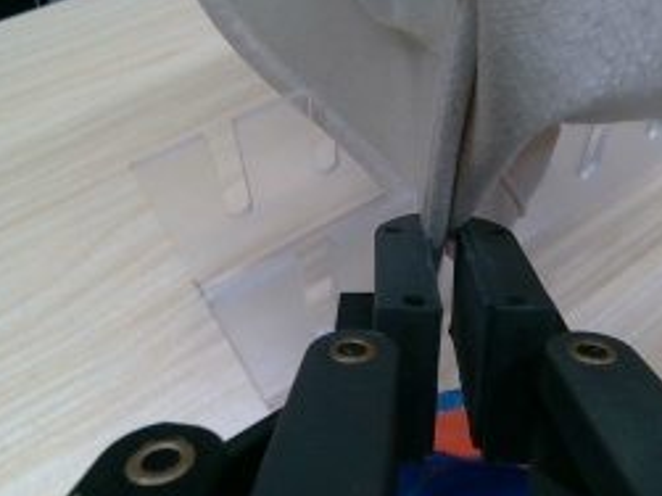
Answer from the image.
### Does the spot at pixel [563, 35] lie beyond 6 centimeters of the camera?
Yes.

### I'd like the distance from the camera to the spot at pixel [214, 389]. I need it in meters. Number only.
0.209

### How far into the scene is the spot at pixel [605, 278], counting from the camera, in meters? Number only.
0.214

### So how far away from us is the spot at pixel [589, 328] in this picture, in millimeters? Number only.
202

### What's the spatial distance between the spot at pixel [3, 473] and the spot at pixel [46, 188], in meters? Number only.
0.138

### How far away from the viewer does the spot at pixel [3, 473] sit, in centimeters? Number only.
20.1

